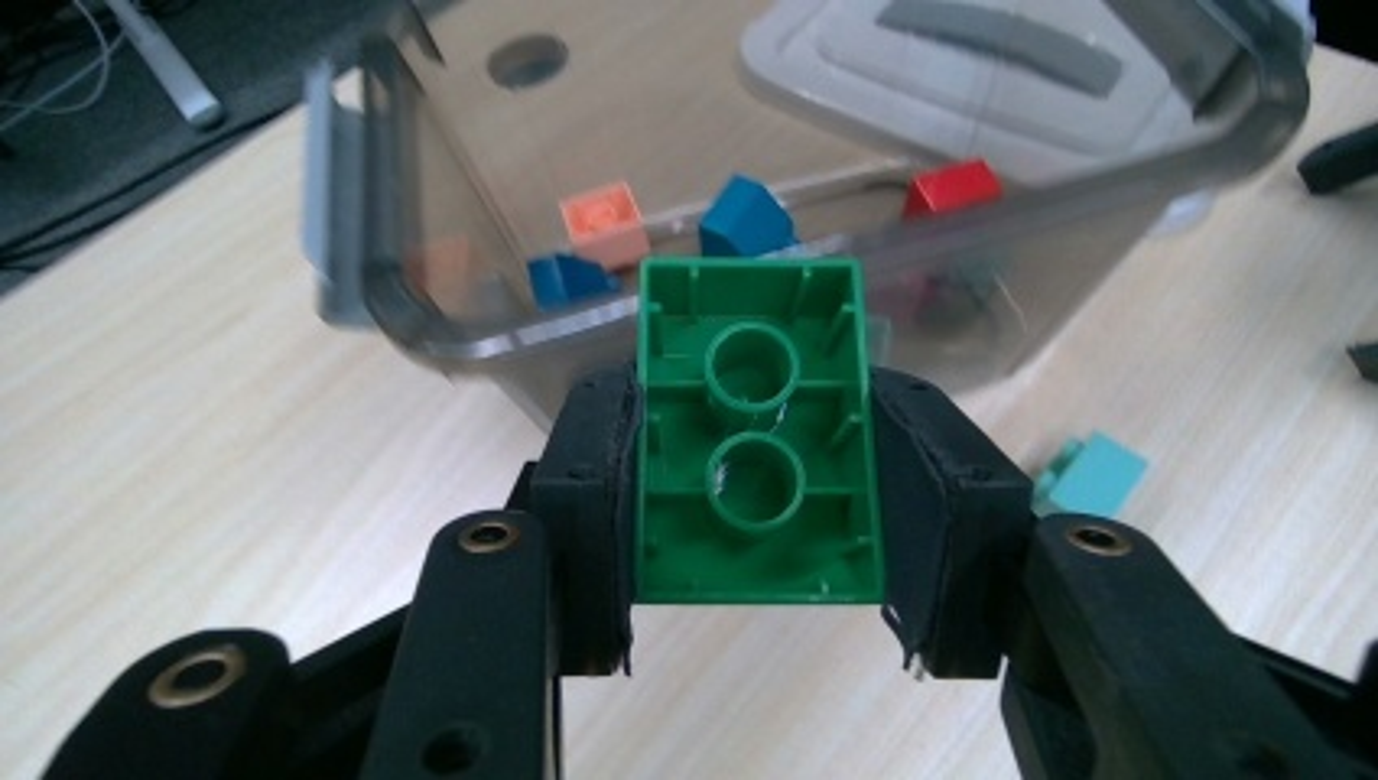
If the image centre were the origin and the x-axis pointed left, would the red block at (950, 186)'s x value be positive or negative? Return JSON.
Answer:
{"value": "negative"}
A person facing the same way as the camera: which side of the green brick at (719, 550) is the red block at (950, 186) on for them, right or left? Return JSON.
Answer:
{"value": "right"}
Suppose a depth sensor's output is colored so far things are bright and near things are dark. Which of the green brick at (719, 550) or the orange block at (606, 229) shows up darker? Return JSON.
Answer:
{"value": "the green brick"}
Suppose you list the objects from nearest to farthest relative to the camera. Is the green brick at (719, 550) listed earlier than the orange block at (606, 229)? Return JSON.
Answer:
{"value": "yes"}
